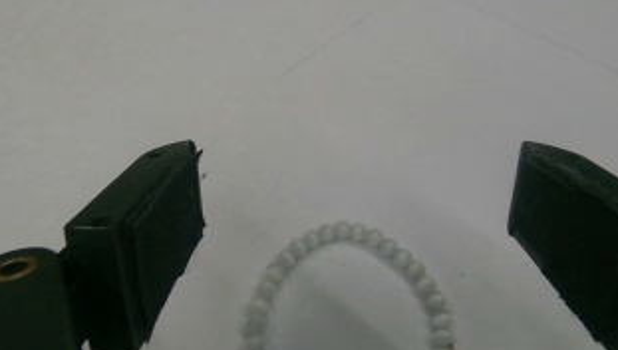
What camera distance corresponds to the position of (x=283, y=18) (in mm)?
227

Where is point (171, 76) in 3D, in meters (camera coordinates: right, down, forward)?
(-0.061, -0.044, 0.193)

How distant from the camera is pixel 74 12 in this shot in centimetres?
21.4

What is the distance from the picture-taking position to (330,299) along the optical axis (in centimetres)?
14.1

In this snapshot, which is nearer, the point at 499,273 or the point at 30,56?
the point at 499,273

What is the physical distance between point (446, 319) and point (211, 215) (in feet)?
0.282

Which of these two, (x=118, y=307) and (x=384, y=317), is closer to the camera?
(x=118, y=307)

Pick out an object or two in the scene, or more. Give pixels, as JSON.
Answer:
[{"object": "white bead bracelet", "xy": [348, 313]}]

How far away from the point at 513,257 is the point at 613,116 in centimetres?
11.0

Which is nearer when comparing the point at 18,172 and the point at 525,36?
the point at 18,172

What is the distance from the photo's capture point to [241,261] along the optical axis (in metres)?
0.145

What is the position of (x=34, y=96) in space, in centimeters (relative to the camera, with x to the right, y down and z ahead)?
(-11.3, -3.2, 17.8)

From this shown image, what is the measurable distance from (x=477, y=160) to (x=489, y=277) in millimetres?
53

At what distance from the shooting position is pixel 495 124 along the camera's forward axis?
19.6 cm

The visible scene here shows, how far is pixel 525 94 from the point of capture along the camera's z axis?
0.211 m

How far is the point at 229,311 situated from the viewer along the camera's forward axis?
0.136 m

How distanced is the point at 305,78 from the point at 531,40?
0.138 m

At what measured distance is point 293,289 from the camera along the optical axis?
14.2 centimetres
